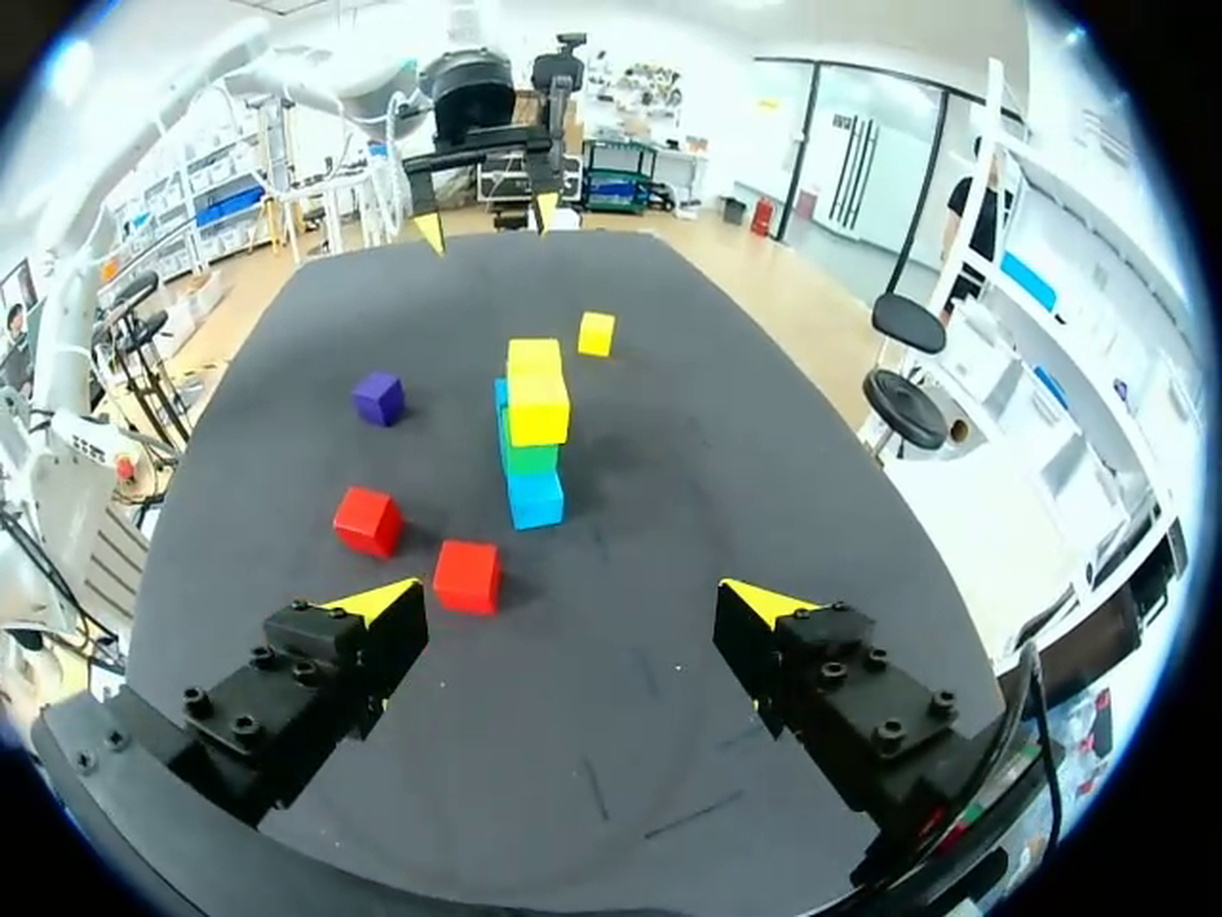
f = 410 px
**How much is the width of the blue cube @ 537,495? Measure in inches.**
1.2 in

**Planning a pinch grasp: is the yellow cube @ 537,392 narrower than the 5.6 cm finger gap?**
yes

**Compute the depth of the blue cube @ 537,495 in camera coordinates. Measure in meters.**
0.237 m

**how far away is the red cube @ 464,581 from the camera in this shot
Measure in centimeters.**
19.2 cm

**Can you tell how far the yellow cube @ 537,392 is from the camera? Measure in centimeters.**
20.6 cm

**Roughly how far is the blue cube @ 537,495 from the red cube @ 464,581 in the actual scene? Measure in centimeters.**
6.9 cm

